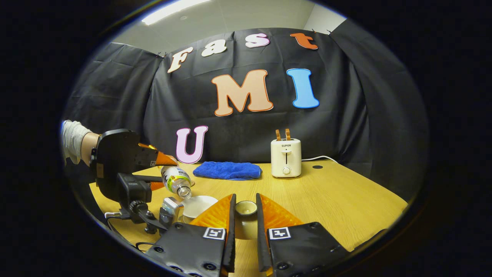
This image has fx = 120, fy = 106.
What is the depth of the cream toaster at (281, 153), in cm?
49.2
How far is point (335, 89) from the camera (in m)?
0.544
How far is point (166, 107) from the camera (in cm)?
97.2
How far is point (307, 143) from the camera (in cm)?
67.7
